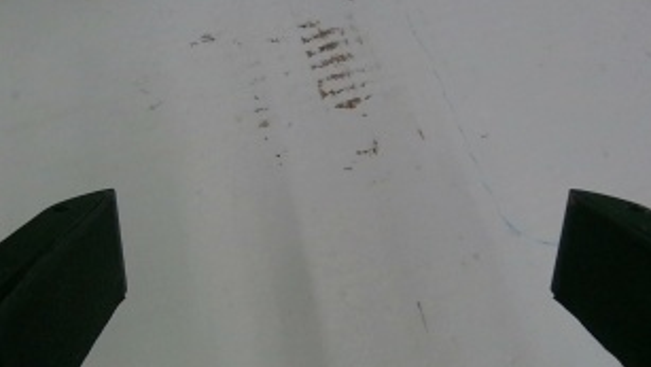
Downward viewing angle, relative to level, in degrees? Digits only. 67
